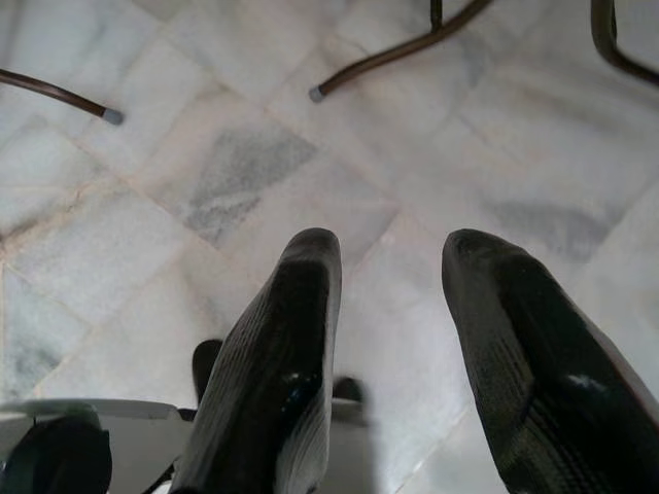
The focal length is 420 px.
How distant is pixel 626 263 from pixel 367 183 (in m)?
0.424

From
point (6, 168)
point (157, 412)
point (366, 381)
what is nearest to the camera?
point (157, 412)

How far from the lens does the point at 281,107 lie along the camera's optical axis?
755 millimetres

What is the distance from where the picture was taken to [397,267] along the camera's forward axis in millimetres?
668

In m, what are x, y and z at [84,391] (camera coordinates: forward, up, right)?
(0.658, -0.238, -0.391)

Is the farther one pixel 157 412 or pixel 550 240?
pixel 550 240

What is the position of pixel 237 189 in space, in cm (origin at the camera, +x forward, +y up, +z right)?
(71.8, 9.0, -16.1)

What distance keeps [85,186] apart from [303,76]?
442mm

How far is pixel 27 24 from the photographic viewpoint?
2.869ft

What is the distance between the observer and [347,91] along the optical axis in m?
0.754

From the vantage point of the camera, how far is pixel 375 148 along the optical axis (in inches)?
28.33

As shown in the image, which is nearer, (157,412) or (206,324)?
(157,412)

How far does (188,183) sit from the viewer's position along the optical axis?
72.8cm

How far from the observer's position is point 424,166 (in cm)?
70.7

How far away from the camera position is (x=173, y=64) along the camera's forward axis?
81.0cm

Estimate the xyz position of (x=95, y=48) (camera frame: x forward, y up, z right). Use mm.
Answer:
(843, 394, -480)

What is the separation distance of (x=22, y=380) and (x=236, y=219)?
431 millimetres

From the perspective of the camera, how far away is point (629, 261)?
0.643m

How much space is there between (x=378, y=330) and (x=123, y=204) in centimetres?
49.2

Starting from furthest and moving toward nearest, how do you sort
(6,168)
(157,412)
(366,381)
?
1. (6,168)
2. (366,381)
3. (157,412)

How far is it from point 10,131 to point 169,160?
336mm

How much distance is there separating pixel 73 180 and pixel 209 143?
257mm
